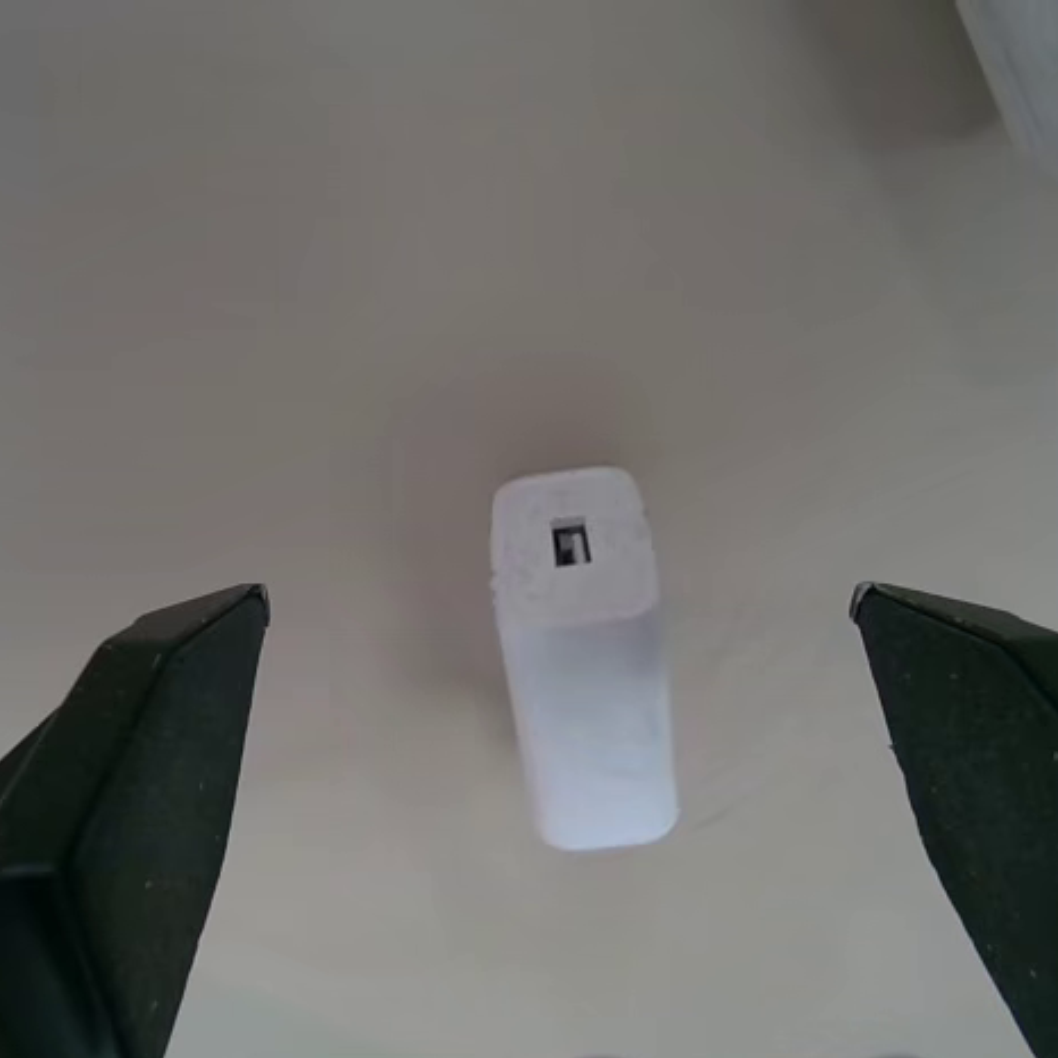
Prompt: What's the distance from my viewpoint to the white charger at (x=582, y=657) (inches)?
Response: About 4.5 in

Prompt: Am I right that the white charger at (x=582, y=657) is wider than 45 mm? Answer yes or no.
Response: No

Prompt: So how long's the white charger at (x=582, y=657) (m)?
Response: About 0.053 m

